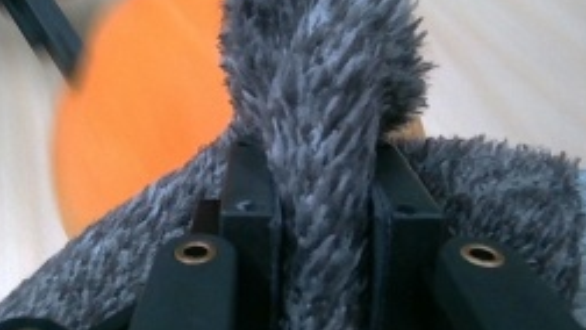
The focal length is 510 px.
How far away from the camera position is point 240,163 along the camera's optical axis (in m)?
0.086

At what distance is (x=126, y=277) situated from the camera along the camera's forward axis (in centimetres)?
8.9

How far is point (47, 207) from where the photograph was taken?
226mm

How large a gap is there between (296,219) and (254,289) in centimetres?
1.2

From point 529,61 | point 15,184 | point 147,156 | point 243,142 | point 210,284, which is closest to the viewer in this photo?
point 210,284

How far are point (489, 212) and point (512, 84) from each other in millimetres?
179

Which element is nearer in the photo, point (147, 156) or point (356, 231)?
point (356, 231)

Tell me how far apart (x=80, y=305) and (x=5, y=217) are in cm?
16.7

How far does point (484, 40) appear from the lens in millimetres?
275

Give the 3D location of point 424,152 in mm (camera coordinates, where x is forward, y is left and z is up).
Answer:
(101, -25, 3)

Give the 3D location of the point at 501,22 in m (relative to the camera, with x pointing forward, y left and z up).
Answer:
(0.284, -0.115, 0.080)

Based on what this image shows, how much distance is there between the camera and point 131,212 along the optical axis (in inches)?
3.61

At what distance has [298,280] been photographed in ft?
0.253

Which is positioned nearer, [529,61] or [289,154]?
[289,154]

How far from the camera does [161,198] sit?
0.302ft

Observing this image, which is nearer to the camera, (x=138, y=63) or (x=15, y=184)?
(x=138, y=63)

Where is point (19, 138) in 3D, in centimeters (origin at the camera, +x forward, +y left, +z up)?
(25.5, 14.4, 1.4)

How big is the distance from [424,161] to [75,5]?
0.308m

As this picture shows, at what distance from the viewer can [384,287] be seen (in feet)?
0.245

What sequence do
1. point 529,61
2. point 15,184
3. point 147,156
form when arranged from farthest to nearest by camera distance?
point 529,61 → point 15,184 → point 147,156

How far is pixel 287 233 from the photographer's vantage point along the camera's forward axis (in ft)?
0.258

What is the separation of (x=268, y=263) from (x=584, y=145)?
0.203 meters
